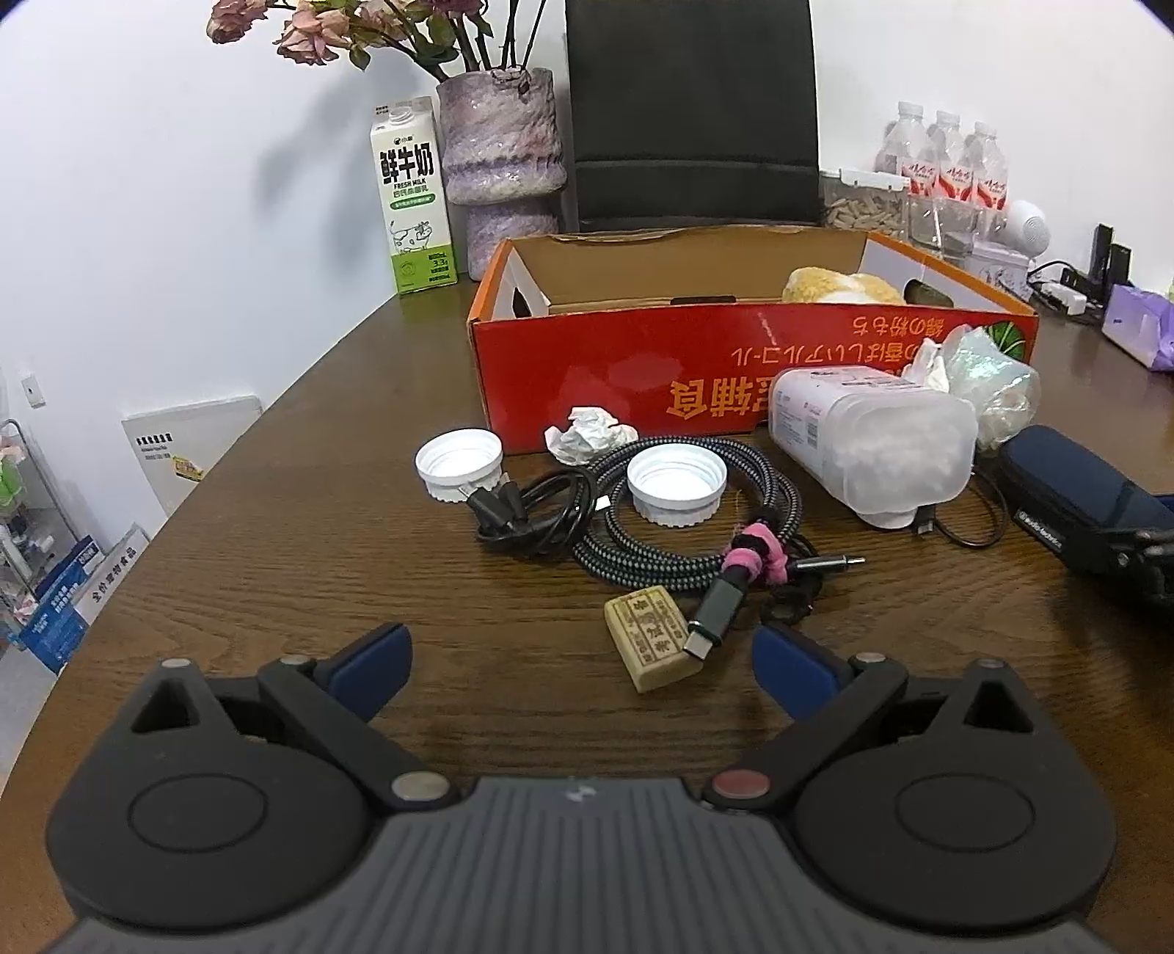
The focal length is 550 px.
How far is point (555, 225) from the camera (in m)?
0.56
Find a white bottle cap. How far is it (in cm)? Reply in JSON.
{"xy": [679, 481], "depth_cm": 21.7}
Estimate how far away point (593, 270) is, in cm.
43.3
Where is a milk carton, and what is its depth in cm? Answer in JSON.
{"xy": [405, 150], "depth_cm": 49.7}
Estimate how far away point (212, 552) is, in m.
0.23
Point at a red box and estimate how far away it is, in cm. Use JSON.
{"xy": [572, 319], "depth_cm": 22.9}
